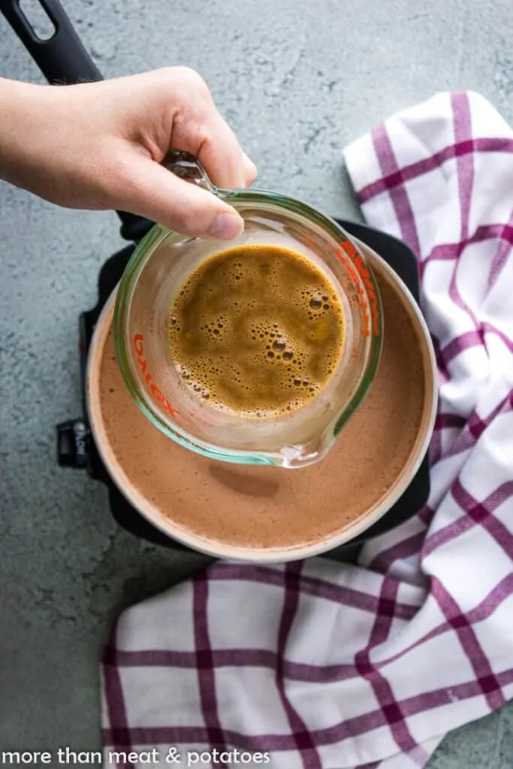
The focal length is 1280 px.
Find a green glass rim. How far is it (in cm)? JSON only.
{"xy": [125, 308], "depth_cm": 52.4}
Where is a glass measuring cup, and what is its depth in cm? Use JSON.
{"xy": [155, 346], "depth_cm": 55.6}
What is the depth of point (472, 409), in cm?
66.7
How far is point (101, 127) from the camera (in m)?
0.533
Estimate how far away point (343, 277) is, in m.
0.553
